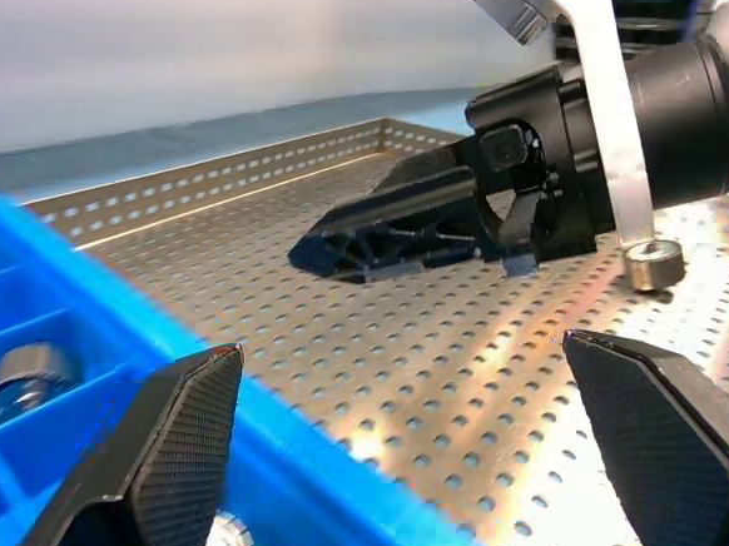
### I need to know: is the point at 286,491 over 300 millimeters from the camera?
Nope

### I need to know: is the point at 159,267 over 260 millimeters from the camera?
Yep

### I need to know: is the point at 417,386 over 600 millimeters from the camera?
Nope

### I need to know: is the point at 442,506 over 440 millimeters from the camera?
Nope

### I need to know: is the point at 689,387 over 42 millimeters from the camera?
Yep

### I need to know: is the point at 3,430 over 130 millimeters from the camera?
Yep

